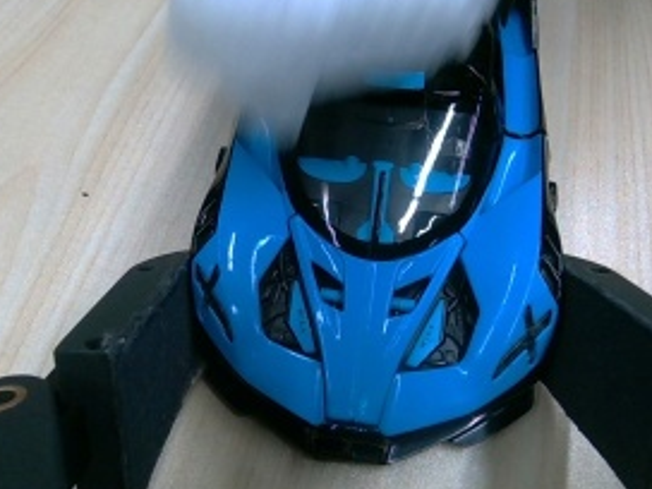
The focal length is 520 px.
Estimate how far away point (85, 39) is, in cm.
15.6
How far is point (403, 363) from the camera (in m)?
0.079
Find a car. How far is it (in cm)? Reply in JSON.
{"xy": [377, 260], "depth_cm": 8.3}
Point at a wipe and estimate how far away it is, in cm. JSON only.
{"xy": [291, 29], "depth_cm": 6.9}
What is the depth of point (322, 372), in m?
0.079
